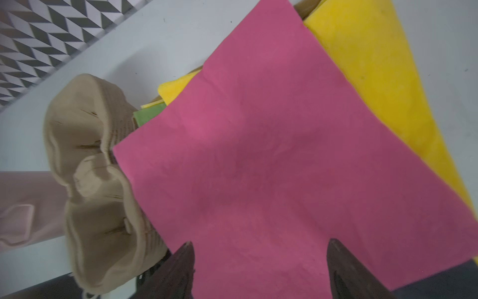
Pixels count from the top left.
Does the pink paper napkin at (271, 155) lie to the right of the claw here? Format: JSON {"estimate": true}
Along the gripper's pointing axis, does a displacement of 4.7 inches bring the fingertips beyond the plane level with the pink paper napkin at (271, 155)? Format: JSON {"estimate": true}
